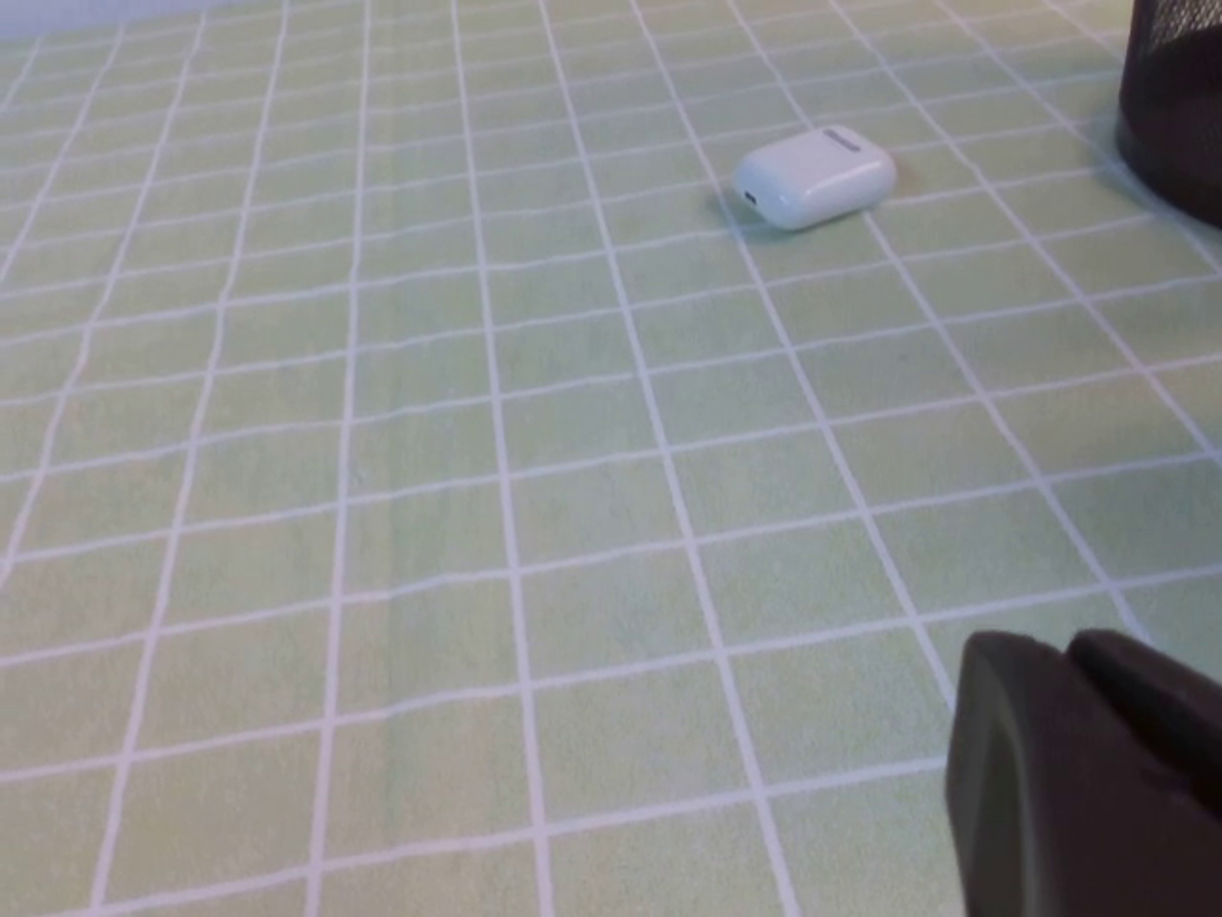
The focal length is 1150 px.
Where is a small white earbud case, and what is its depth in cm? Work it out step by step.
Pixel: (816, 176)
Endpoints: (746, 200), (886, 153)
Size in pixels = sqrt((886 - 746)^2 + (200 - 153)^2) = 148 px
Physical size ≈ 5.3 cm
Distance = focal length * physical size / size in pixels = 1150 * 5.3 / 148 = 41.2 cm
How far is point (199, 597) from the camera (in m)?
0.322
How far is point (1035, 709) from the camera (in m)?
0.092
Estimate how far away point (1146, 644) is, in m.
0.272
